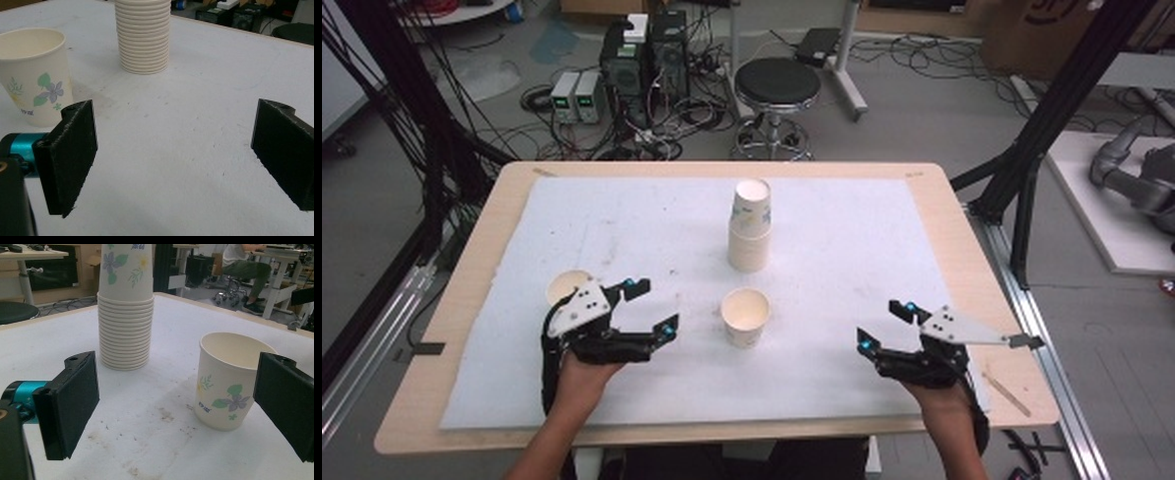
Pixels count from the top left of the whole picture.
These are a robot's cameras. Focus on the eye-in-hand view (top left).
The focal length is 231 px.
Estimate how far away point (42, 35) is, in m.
0.229
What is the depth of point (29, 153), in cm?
8.1
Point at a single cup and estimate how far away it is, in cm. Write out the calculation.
Pixel: (30, 74)
Edge pixels: (8, 91), (65, 49)
Size in pixels = sqrt((65 - 8)^2 + (91 - 49)^2) = 71 px
Actual size ≈ 6.4 cm
Depth = focal length * actual size / size in pixels = 231 * 6.4 / 71 = 20.8 cm
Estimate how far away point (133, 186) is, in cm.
18.6
